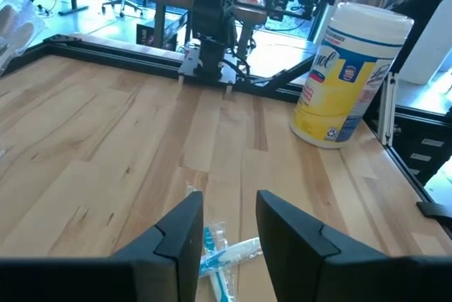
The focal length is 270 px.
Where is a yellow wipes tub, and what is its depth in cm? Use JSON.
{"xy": [367, 33], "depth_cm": 35.7}
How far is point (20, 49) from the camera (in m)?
0.282
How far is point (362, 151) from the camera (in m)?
0.481
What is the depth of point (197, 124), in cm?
46.1
